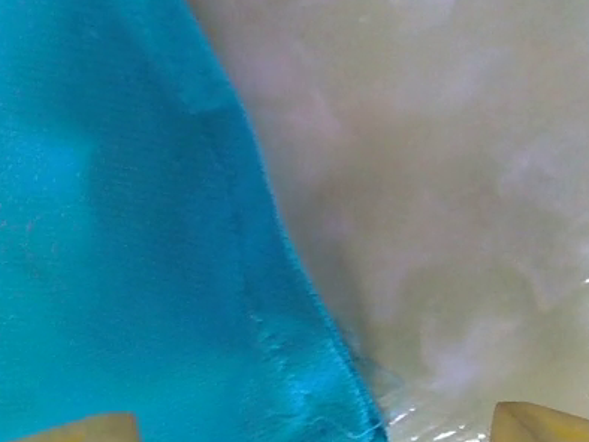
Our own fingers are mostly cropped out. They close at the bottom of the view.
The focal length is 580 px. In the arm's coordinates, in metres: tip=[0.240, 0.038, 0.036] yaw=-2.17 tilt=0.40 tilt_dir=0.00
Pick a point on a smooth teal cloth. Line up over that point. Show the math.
Smooth teal cloth: at (56, 248)
Where the gripper would land: (339, 384)
Error right in the picture ≈ -0.059 m
Error up in the picture ≈ 0.026 m
Picture right, in the arm's axes = (cos(yaw), sin(yaw)) = (cos(-2.17), sin(-2.17)) = (-0.564, -0.826)
Picture up, in the arm's axes = (-sin(yaw), cos(yaw)) = (0.826, -0.564)
Move = error right × picture right + error up × picture up = -0.059 × (-0.564, -0.826) + 0.026 × (0.826, -0.564) = (0.055, 0.034) m
Goal = tip + move = (0.240, 0.038) + (0.055, 0.034) = (0.295, 0.072) m
Length of the move = √(0.055² + 0.034²) = 0.065 m
Lined up before the move (within 0.02 m)? 0.065 ≥ 0.02, so no
